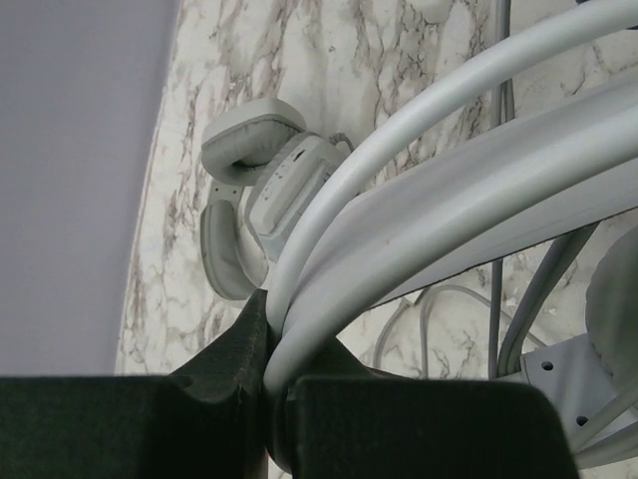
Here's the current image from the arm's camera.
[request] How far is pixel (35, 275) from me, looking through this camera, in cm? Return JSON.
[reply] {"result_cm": 59.6}
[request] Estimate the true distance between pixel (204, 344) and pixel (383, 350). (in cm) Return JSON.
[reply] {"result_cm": 27.2}
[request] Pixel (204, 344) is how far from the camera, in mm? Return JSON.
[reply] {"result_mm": 567}
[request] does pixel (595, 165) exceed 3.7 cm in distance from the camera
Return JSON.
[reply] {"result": true}
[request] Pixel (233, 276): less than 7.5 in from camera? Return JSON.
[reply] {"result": false}
